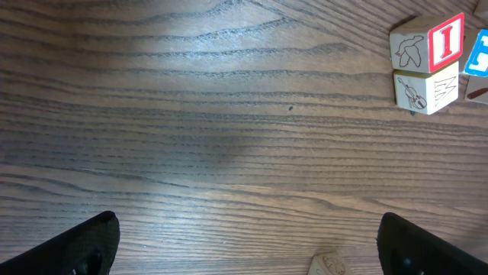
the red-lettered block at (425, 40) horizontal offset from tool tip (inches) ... right by 4.6
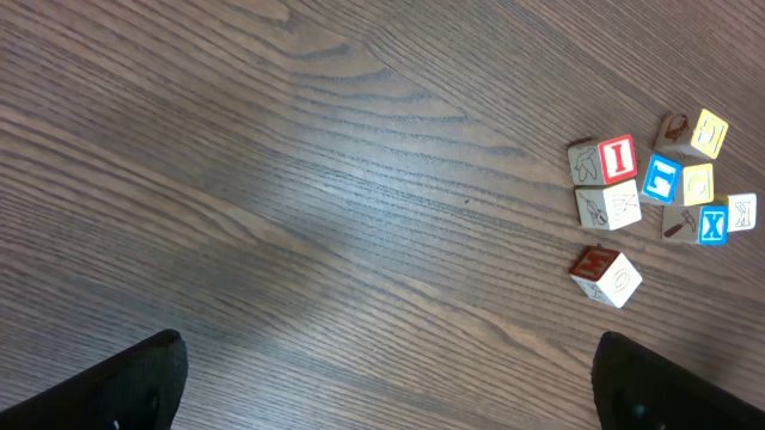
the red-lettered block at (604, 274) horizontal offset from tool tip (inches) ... right by 6.2
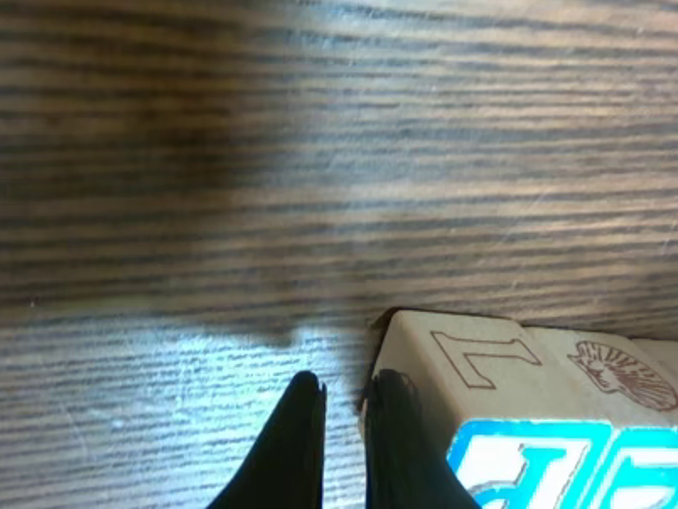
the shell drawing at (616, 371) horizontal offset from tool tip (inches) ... right by 2.2
